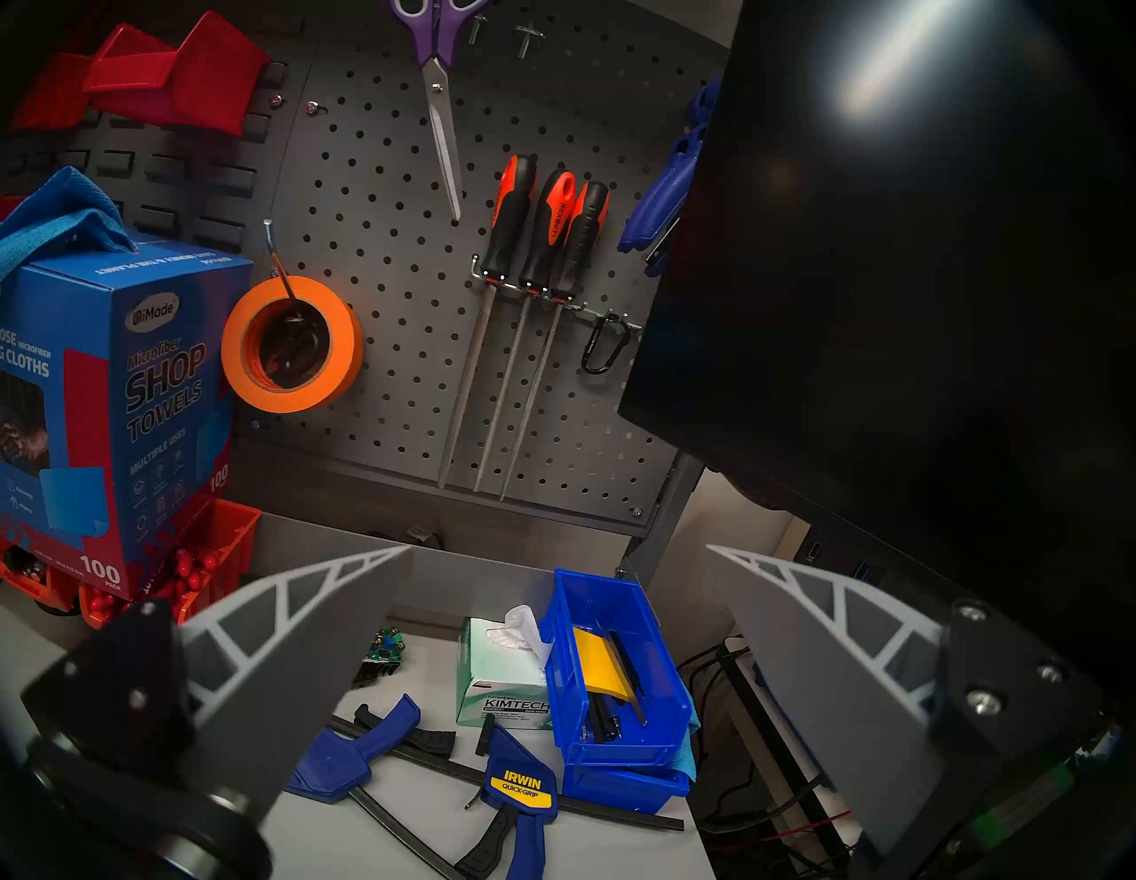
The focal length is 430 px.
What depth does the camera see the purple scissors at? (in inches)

9.8 inches.

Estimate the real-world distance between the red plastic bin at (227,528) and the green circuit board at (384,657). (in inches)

8.5 inches

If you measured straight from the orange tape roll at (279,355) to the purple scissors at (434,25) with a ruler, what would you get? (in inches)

Approximately 11.7 inches.

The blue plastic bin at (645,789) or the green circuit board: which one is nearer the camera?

The blue plastic bin is closer to the camera.

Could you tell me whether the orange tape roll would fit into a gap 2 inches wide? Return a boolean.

False

